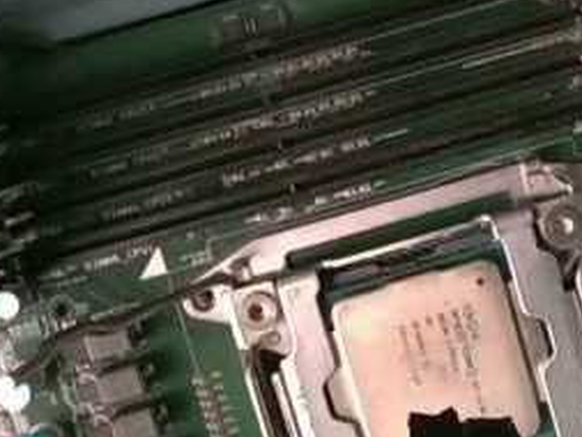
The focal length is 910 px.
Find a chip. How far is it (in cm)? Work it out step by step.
Position in the image: (431, 343)
Opposite edges: (353, 392), (518, 341)
Apparent span = √((518 - 353)² + (392 - 341)²) = 173 px
Physical span ≈ 3.8 cm
Depth = focal length · physical span / apparent span = 910 · 3.8 / 173 = 20.0 cm
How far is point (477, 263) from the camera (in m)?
0.199
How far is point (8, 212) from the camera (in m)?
0.200
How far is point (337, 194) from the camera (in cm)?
20.5
